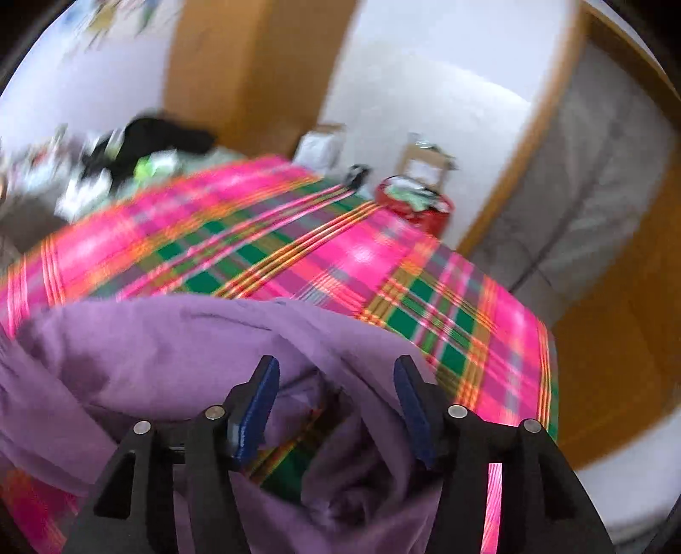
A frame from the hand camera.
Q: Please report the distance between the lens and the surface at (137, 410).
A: 0.123 m.
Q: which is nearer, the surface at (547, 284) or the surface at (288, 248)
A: The surface at (288, 248).
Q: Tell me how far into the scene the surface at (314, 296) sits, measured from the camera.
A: 0.281 m.
